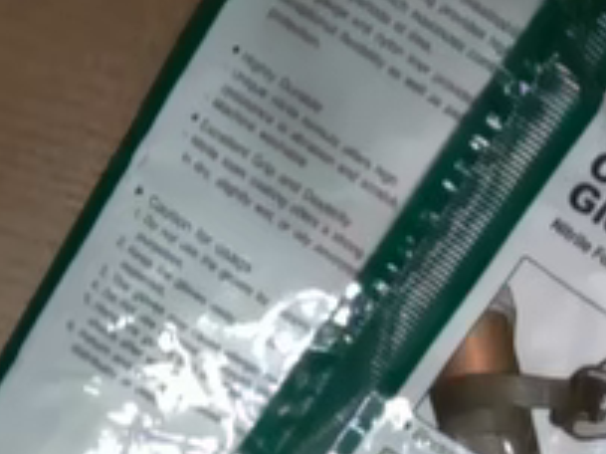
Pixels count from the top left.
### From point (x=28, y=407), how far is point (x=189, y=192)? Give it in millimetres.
roughly 59 millimetres

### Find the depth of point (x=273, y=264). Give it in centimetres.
Depth: 19.2 centimetres.

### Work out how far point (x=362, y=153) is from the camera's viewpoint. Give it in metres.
Close to 0.188 metres.

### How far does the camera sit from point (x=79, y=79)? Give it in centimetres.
I'd say 20.4 centimetres.

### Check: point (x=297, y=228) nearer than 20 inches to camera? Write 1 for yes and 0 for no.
1

